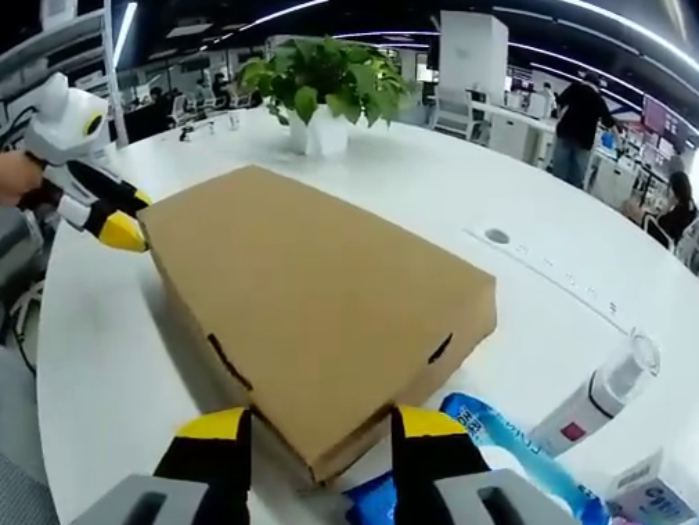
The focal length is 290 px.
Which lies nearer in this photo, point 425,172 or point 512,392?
point 512,392

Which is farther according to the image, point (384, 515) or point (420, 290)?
point (420, 290)

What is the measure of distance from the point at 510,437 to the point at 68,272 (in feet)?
1.888

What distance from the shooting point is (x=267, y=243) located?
18.7 centimetres

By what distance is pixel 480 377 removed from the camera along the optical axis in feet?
0.697

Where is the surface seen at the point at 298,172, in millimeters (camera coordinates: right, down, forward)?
(-100, -183, 565)

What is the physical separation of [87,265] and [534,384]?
0.587m

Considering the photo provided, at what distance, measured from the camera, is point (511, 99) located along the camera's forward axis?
412.2 centimetres

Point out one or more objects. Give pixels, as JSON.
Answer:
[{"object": "spray bottle", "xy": [594, 392]}, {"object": "blue wipes pack", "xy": [550, 477]}]

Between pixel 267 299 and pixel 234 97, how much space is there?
620.3cm

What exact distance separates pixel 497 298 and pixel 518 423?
0.469 feet

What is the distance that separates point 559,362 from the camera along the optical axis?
21.9cm

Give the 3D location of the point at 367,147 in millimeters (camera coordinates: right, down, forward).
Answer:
(52, -302, 724)

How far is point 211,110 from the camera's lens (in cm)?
491.8

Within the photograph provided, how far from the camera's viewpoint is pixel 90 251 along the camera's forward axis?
1.133ft

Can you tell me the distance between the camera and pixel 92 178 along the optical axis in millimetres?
207

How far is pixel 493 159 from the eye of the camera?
741 mm

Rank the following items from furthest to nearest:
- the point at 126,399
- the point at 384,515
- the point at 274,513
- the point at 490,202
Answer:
the point at 490,202 > the point at 126,399 > the point at 274,513 > the point at 384,515
